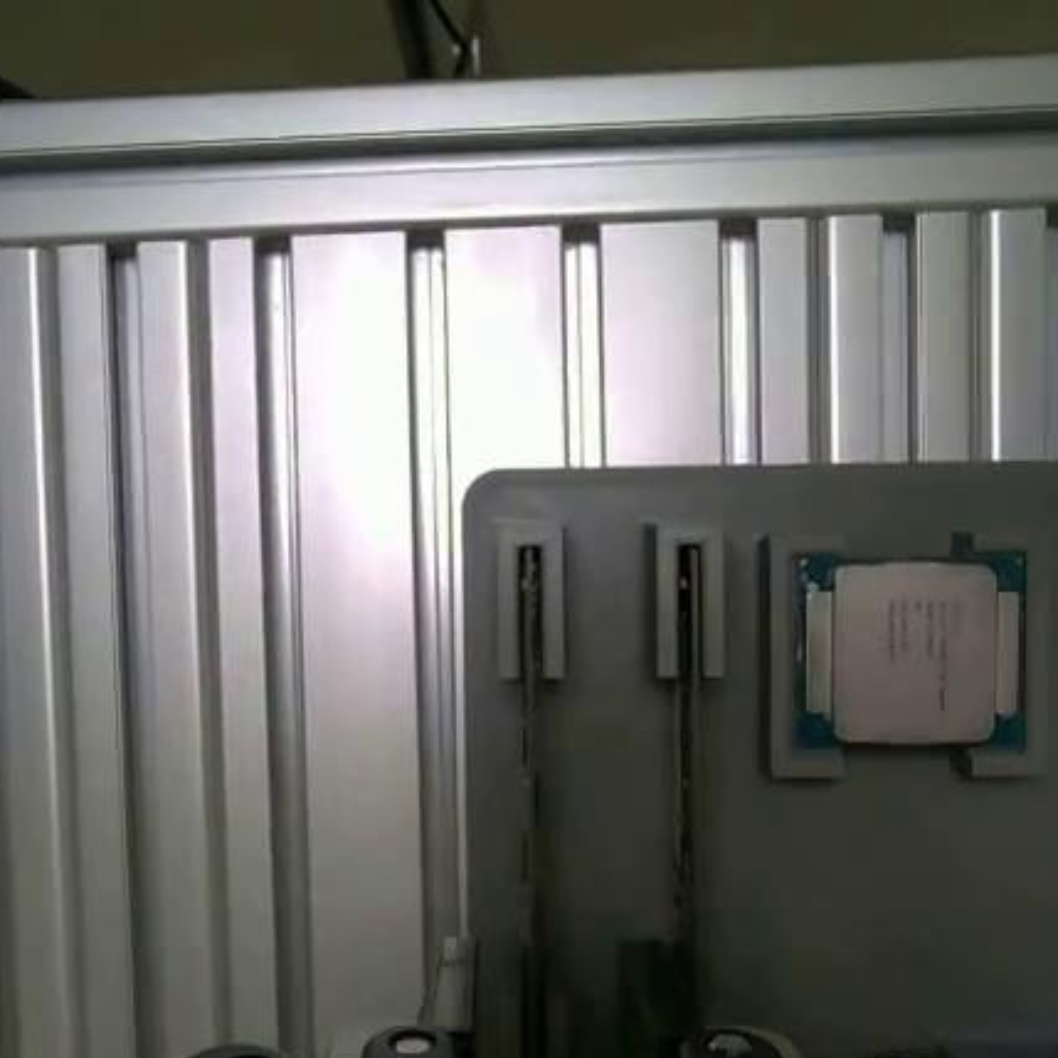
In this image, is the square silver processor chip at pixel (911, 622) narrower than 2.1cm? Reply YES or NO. NO
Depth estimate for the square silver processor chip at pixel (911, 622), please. 22.4cm
